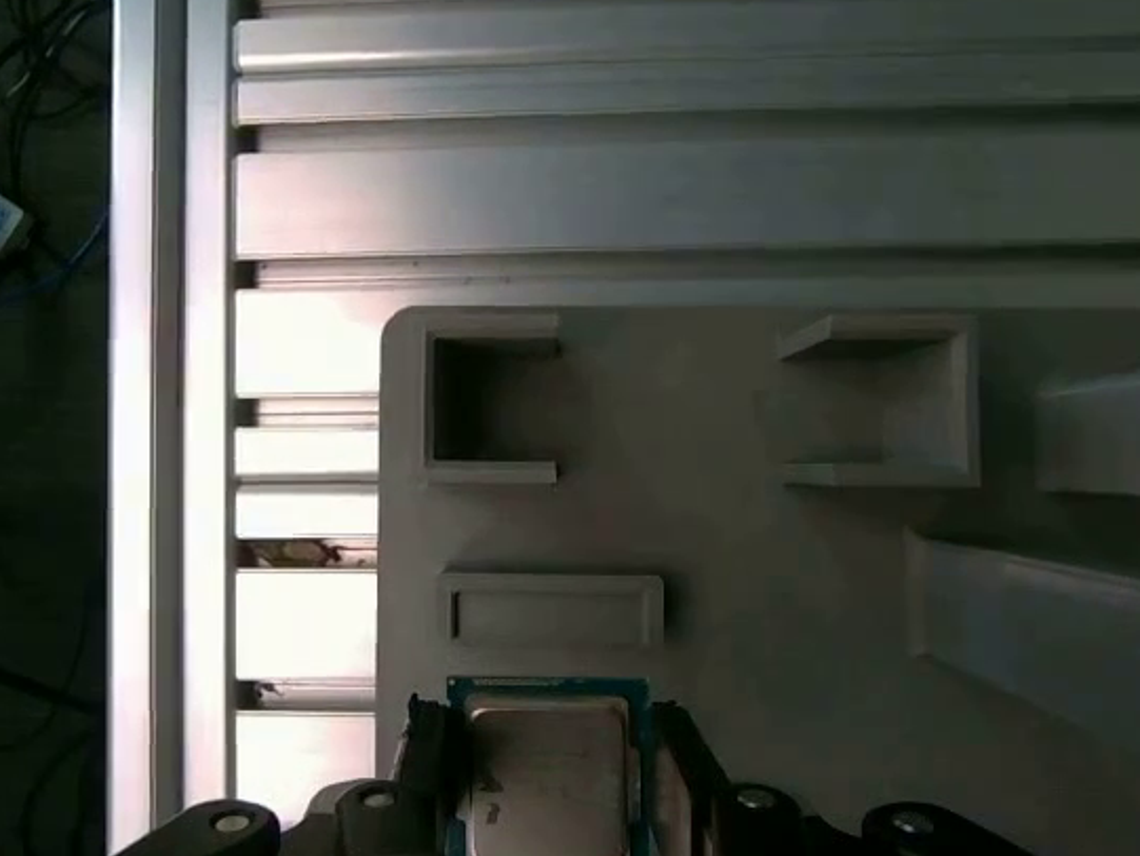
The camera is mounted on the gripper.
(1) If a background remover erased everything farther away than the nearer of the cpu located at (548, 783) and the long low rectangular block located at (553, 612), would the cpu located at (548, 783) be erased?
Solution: no
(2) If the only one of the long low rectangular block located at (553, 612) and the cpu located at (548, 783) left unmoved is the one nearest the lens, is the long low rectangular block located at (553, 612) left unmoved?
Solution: no
